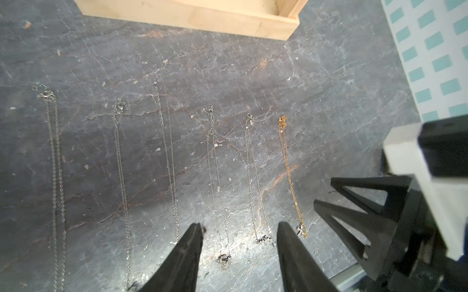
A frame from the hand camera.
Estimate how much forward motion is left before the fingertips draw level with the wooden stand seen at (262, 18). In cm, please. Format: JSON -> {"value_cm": 23.7}
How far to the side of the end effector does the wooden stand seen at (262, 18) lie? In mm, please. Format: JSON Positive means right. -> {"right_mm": 40}
